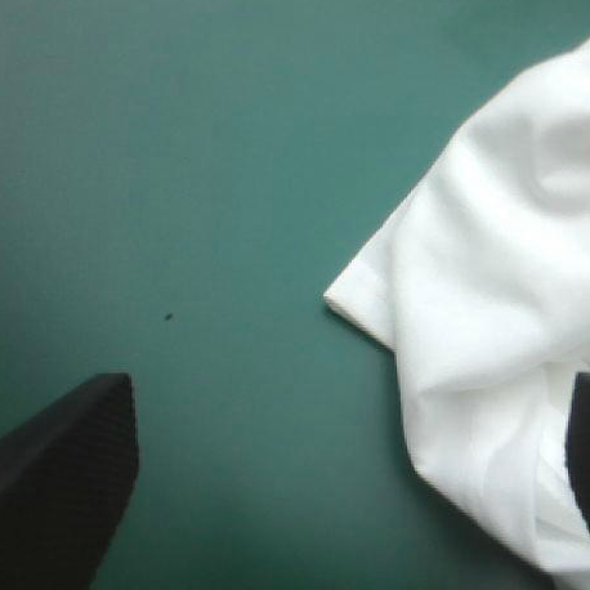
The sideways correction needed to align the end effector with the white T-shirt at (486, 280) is 4.7cm to the right.
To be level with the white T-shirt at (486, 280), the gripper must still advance 10.3cm.
